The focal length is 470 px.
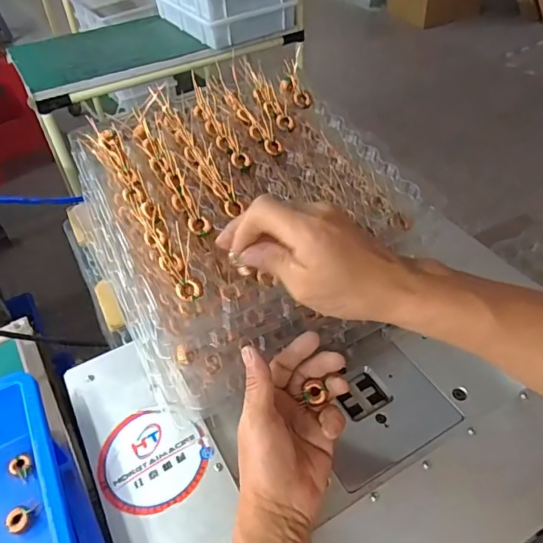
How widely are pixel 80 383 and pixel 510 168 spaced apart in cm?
153.2

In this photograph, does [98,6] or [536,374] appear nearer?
[536,374]

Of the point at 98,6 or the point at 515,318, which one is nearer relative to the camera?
the point at 515,318

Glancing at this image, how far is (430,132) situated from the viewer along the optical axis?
210.8 centimetres

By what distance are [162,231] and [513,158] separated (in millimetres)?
1508

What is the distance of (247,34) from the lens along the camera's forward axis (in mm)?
1237

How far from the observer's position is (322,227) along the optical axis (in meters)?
0.302

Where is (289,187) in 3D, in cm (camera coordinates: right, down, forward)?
(1.8, -8.5, 47.5)

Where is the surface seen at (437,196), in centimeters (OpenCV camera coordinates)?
(63.5, -28.8, 178.6)

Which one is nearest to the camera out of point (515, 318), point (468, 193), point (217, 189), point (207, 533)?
point (515, 318)

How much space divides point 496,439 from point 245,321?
0.246m

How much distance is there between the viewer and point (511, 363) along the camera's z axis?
0.311m

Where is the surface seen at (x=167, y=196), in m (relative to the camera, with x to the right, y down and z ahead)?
(-0.098, -0.071, 0.442)

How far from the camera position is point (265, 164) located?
489 mm

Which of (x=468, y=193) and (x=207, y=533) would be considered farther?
(x=468, y=193)

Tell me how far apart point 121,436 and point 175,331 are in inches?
4.74

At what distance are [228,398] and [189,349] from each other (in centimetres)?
7.6

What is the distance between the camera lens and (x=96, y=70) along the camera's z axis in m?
1.224

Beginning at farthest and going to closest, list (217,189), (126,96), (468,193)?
(126,96)
(468,193)
(217,189)

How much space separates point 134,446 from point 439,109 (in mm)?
2086

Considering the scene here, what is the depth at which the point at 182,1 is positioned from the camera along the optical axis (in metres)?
1.243

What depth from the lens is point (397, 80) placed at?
2.248 m

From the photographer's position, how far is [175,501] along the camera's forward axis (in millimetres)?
395
